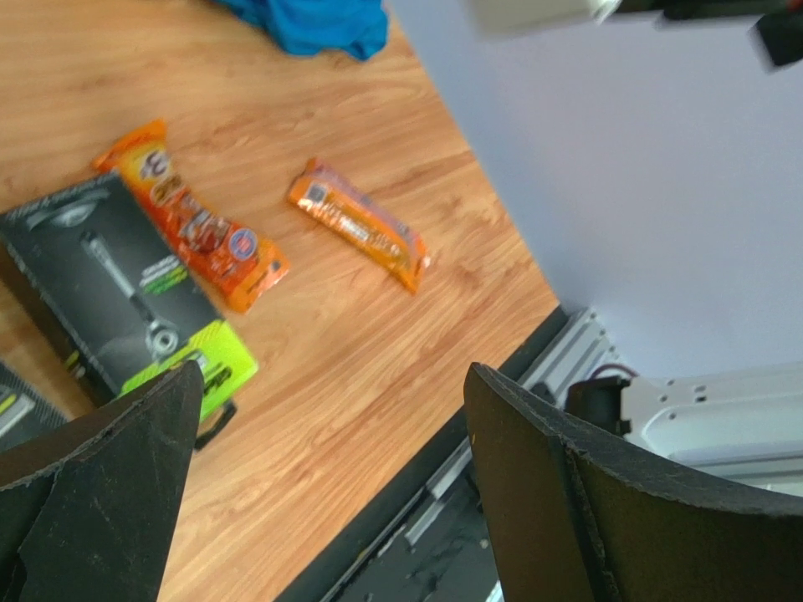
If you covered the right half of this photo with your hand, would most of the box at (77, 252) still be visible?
yes

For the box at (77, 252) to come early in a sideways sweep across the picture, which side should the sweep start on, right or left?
left

